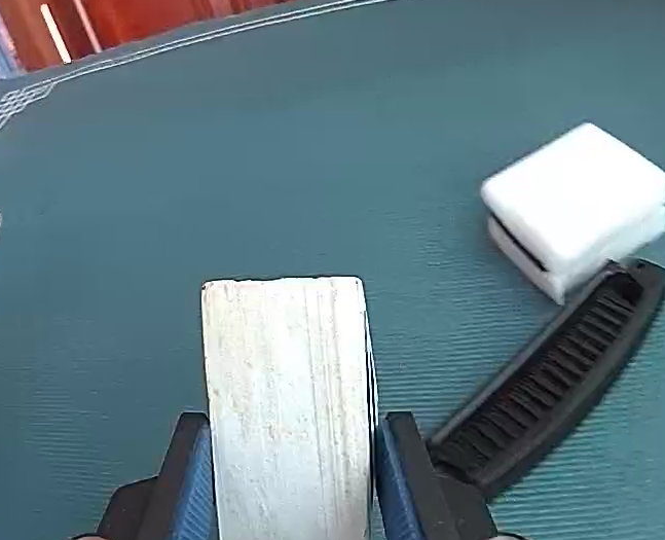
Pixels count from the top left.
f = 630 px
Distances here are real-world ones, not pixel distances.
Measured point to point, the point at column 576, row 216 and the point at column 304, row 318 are 13.5 cm apart.
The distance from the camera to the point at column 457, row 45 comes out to 38.3 cm.
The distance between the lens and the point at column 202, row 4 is 115.6 cm.
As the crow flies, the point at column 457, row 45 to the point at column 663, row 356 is 26.1 cm.
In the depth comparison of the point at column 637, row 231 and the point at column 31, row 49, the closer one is the point at column 637, row 231.
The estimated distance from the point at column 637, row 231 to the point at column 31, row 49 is 113.8 cm.
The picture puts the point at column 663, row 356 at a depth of 18.8 cm.
